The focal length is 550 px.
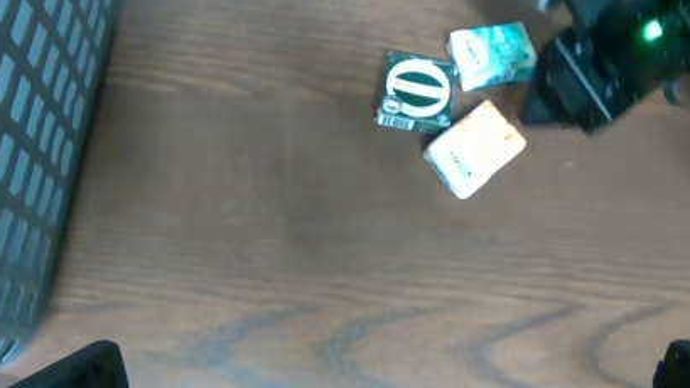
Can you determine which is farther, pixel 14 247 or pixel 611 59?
pixel 14 247

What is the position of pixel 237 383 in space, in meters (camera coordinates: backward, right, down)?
(-0.414, -0.079, 0.140)

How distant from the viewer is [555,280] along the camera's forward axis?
45.1 cm

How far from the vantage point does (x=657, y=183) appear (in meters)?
0.485

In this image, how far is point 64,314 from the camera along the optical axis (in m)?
0.423

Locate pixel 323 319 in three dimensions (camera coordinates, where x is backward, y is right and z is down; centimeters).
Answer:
(-43.2, -1.6, 9.7)

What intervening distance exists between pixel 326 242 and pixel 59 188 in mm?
199

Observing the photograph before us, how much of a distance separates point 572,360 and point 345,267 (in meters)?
0.199

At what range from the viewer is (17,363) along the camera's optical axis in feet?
1.348

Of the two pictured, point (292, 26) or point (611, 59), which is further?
point (292, 26)

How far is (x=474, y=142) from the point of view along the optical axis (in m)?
0.453

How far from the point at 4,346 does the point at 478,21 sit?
469 millimetres

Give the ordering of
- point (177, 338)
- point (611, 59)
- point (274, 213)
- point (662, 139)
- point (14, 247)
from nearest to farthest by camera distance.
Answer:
point (611, 59), point (14, 247), point (177, 338), point (274, 213), point (662, 139)

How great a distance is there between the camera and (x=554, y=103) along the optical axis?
37.5 centimetres

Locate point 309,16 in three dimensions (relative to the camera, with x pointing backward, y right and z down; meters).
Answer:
(-0.516, -0.032, -0.168)

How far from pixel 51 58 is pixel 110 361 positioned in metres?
0.325

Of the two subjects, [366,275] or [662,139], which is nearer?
[366,275]

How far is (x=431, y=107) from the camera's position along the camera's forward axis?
46.8 centimetres

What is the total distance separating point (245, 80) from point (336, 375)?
0.860 feet

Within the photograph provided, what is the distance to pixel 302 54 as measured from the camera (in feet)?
1.652

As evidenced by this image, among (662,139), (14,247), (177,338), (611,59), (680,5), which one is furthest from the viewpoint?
(662,139)

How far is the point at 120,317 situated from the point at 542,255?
0.339m

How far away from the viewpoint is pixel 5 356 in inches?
15.29
